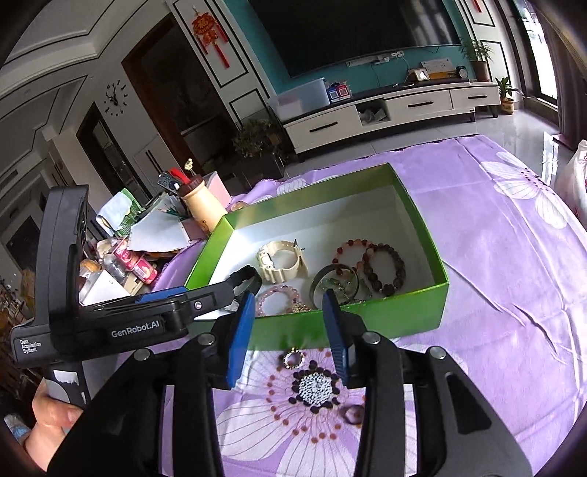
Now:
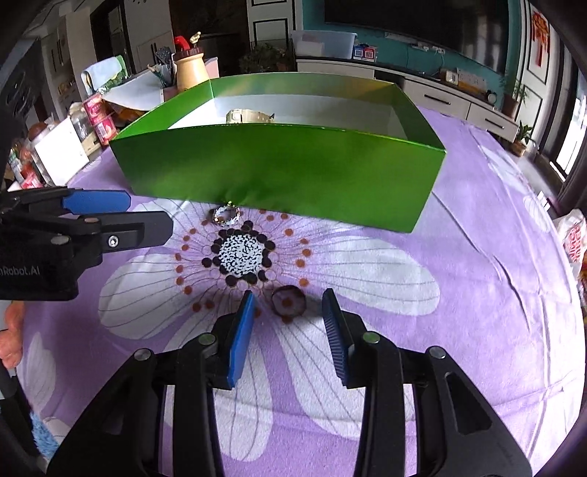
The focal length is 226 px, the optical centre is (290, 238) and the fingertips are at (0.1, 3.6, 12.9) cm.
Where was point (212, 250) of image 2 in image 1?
[293, 390]
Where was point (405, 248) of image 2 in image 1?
[436, 343]
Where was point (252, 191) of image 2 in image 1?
[306, 333]
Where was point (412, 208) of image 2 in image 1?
[435, 308]
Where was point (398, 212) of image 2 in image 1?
[426, 315]
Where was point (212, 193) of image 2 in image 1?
[276, 341]
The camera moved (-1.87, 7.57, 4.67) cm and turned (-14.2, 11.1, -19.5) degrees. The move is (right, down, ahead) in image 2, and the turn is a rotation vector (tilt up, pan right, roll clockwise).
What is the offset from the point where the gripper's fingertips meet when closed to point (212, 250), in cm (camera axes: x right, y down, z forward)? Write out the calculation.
Match in image 1: (293, 390)
Lens distortion: too large to triangulate
Depth by eye ≈ 15.5 cm
Right of the camera ≈ -5.5 cm
Down from the camera ≈ 0.8 cm
Offset = (right, down, depth) - fingertips = (-5.5, 0.8, 15.5) - (0.1, 3.6, 12.9) = (-5.6, -2.8, 2.6) cm
Would the fingertips close on that exact spot? no
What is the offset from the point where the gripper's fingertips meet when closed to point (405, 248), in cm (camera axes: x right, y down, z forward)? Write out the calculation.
Match in image 1: (436, 343)
Lens distortion: too large to triangulate
Depth by eye ≈ 14.9 cm
Right of the camera ≈ 8.4 cm
Down from the camera ≈ 0.7 cm
Offset = (right, down, depth) - fingertips = (8.4, 0.7, 14.9) - (0.1, 3.6, 12.9) = (8.3, -2.9, 2.0) cm
Would the fingertips close on that exact spot? no
